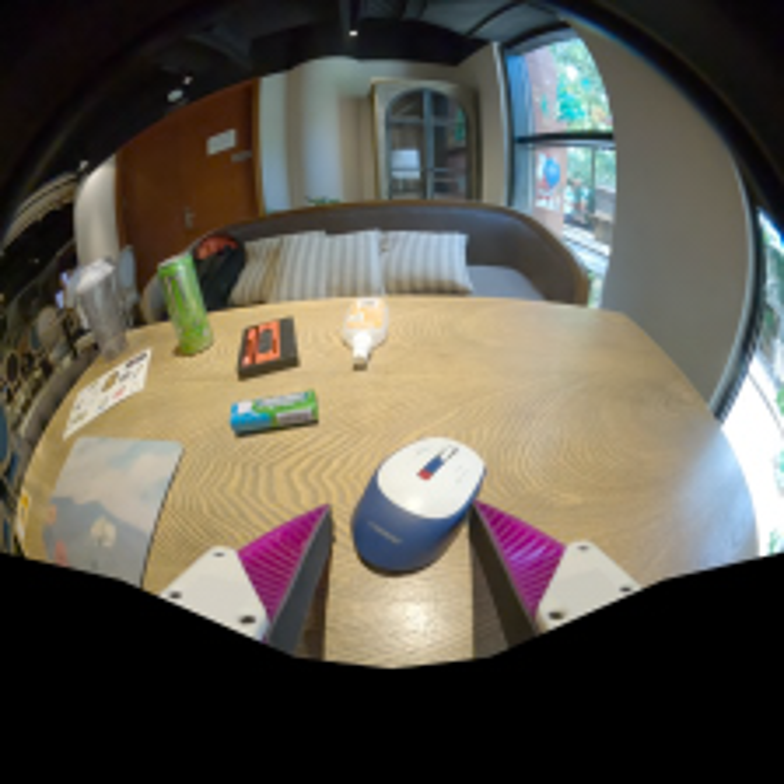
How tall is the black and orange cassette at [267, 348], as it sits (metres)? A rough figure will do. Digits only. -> 0.02
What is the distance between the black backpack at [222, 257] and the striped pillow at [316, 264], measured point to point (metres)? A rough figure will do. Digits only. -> 0.56
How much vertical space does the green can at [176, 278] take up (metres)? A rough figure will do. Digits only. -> 0.14
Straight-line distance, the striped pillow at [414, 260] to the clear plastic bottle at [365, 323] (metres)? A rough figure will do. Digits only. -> 0.81
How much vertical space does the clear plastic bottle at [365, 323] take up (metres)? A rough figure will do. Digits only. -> 0.03
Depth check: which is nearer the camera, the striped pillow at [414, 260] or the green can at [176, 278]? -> green can
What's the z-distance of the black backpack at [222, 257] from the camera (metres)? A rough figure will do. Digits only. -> 1.20
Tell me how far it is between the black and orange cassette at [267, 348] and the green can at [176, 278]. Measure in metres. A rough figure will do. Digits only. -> 0.18
